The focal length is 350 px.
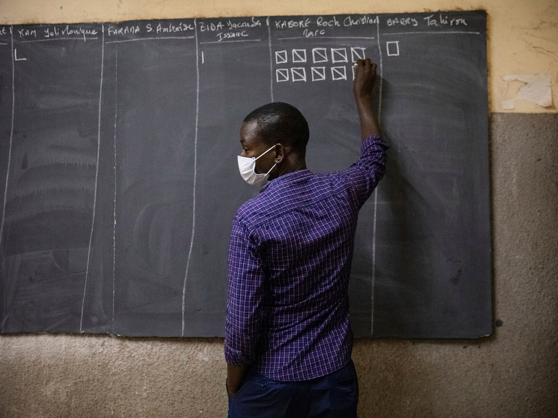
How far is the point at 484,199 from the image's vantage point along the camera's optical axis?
171cm

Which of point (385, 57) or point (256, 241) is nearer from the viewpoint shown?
point (256, 241)

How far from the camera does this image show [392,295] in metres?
1.73

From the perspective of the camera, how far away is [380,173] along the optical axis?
1.43 metres

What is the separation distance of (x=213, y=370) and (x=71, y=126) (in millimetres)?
1442

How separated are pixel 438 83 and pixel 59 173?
1957 mm

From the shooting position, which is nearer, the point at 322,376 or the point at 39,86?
the point at 322,376

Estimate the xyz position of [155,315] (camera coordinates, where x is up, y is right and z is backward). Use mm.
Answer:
(-536, -624, -1771)

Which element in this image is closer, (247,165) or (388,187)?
(247,165)

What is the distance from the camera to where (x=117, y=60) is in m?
1.80

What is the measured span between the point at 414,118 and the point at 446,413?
1.46 metres

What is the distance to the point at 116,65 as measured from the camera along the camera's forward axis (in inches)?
70.7

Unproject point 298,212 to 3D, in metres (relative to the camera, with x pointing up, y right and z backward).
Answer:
(-0.01, 0.06, -1.12)

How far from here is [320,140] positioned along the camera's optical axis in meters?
1.74

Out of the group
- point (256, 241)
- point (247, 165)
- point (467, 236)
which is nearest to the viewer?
point (256, 241)

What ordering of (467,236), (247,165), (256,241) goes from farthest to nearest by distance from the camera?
1. (467,236)
2. (247,165)
3. (256,241)

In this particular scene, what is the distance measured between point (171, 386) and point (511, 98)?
222 cm

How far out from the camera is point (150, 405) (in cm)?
180

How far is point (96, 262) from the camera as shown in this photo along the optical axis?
70.4 inches

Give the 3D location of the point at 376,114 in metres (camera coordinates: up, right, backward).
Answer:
(0.46, 0.48, -1.73)

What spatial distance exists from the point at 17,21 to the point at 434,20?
84.3 inches

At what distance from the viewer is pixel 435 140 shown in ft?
5.67

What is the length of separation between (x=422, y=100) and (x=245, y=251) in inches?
48.5
